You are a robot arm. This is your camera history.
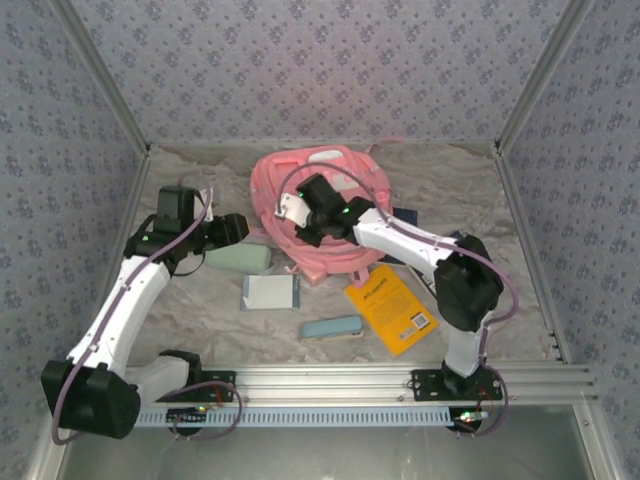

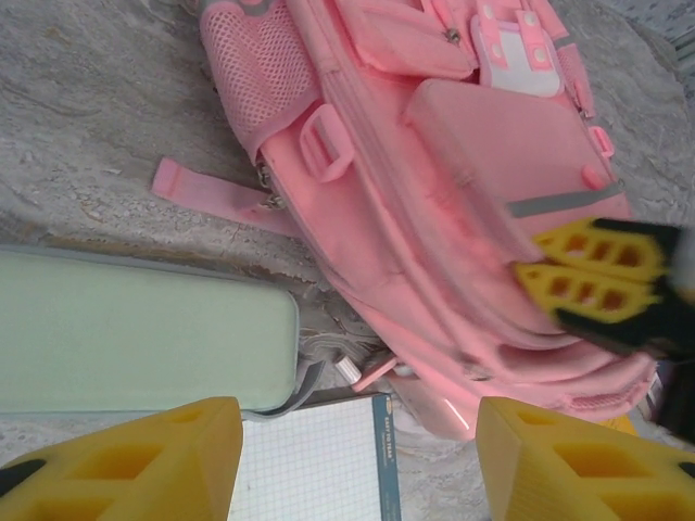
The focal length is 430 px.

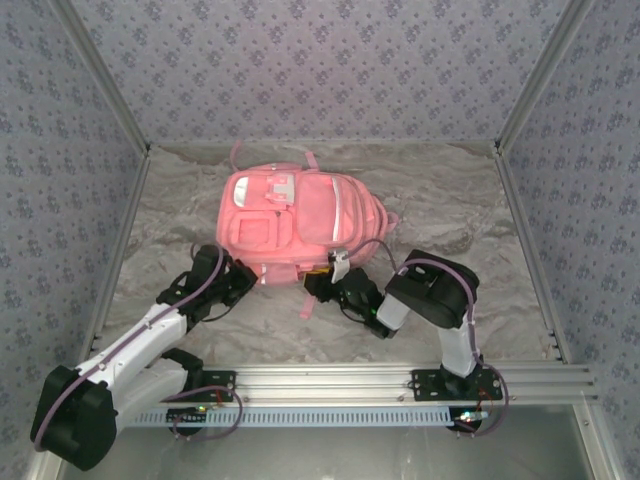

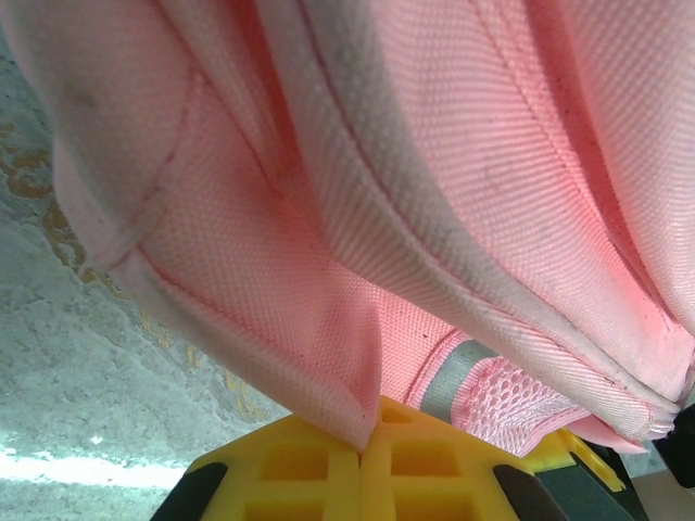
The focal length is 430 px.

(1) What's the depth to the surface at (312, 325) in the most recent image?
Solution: Roughly 74 mm.
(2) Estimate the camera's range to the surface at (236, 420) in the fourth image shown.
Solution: Roughly 156 mm.
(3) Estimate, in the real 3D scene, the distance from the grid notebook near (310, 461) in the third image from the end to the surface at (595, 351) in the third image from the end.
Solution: Roughly 185 mm.
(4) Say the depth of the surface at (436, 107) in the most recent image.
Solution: Roughly 63 mm.
